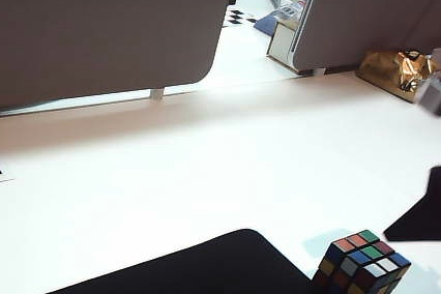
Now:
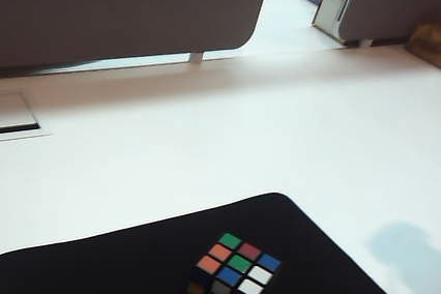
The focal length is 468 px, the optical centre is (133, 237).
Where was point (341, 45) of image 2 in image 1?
[296, 74]
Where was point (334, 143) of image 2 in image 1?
[298, 173]
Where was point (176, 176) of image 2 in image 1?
[145, 217]
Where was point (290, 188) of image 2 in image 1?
[259, 223]
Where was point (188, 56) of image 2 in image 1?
[149, 92]
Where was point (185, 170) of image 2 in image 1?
[154, 209]
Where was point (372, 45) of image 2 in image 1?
[325, 73]
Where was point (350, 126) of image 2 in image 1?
[312, 156]
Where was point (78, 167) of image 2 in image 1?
[43, 213]
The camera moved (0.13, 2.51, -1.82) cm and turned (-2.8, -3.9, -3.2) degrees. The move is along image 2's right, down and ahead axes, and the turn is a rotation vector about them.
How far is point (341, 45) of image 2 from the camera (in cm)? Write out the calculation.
Same point in image 1: (296, 74)
Lens distortion: small
Corrected for the turn = (296, 74) rotated by (2.8, 3.9, 3.2) degrees = (346, 54)
Shift in y = 54 - 45 = 9 px, too small to triangulate
Depth ≈ 96.8 cm
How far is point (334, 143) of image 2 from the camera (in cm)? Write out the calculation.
Same point in image 1: (298, 173)
Lens distortion: small
Corrected for the turn = (298, 173) rotated by (2.8, 3.9, 3.2) degrees = (340, 158)
Shift in y = 158 - 143 = 15 px
Pixels from centre = 158 - 237 = -79 px
Depth = (focal length · move down - pixels from centre · move ahead) / shift = (468 · 2.51 - (-79) · (-1.82)) / 15 = (1174.68 - 143.78) / 15 = 1030.9 / 15 = 68.7 cm
